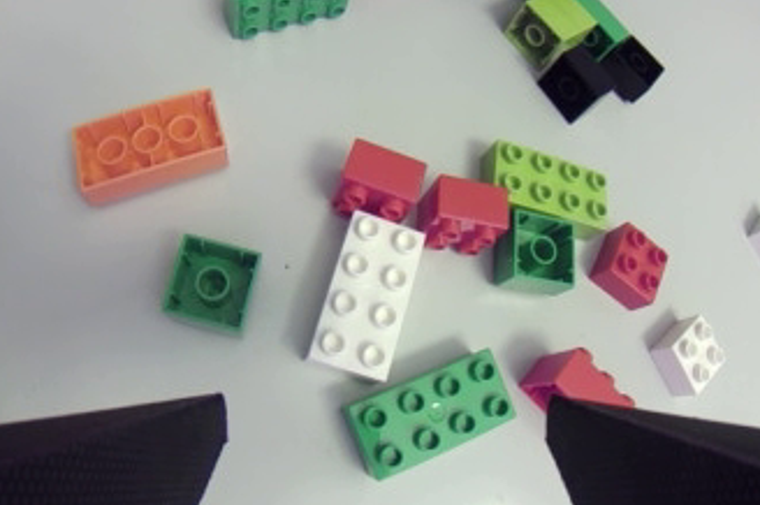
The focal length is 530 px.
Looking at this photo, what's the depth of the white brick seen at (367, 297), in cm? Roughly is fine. Depth: 20 centimeters.
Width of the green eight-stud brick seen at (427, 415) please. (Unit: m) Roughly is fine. Just about 0.03 meters.
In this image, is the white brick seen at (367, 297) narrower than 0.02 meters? nope
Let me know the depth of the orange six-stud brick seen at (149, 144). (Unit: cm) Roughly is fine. Somewhere near 20 centimeters.
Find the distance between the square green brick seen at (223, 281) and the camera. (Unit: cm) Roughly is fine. I'd say 20 centimeters.
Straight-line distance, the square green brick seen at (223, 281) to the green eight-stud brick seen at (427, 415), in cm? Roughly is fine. ~9 centimeters
